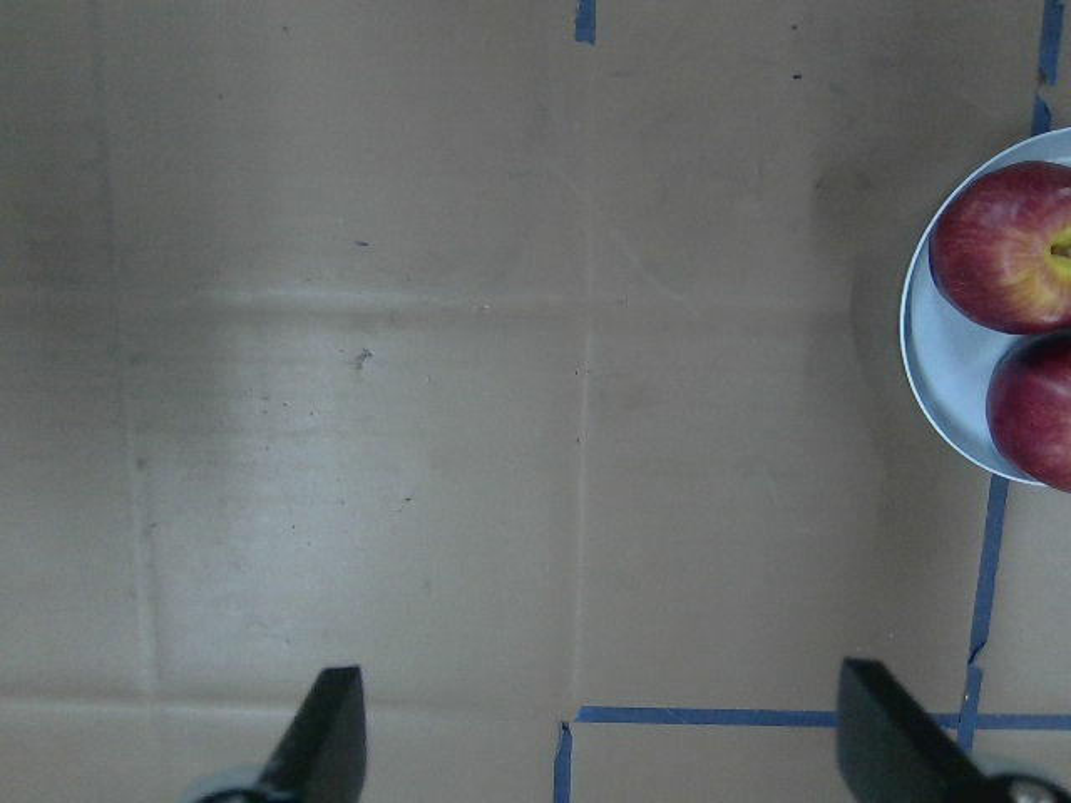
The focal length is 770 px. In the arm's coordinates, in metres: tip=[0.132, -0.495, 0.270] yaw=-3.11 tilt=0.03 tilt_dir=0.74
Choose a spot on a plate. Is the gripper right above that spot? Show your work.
Plate: at (927, 368)
Spot straight below the gripper: (572, 453)
Gap right in the picture: about 0.189 m
Gap up in the picture: about 0.045 m
Picture right, in the arm's axes = (cos(yaw), sin(yaw)) = (cos(-3.11), sin(-3.11)) = (-1.000, -0.032)
Picture up, in the arm's axes = (-sin(yaw), cos(yaw)) = (0.032, -1.000)
Move = gap right * picture right + gap up * picture up = 0.189 * (-1.000, -0.032) + 0.045 * (0.032, -1.000) = (-0.188, -0.051) m
Goal = tip + move = (0.132, -0.495) + (-0.188, -0.051) = (-0.056, -0.546) m
Distance to move = sqrt((-0.188)^2 + (-0.051)^2) = 0.195 m
Lined up (within 0.02 m)? 0.195 >= 0.02, so no
